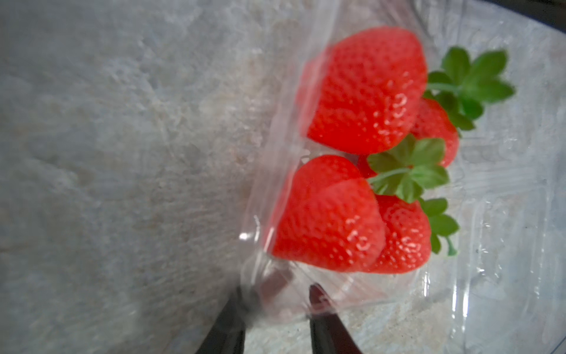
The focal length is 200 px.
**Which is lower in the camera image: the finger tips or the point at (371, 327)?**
the point at (371, 327)

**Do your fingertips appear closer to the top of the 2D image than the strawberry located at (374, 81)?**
no

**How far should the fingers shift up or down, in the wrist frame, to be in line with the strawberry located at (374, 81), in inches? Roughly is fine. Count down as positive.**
-3

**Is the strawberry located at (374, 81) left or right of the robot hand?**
right

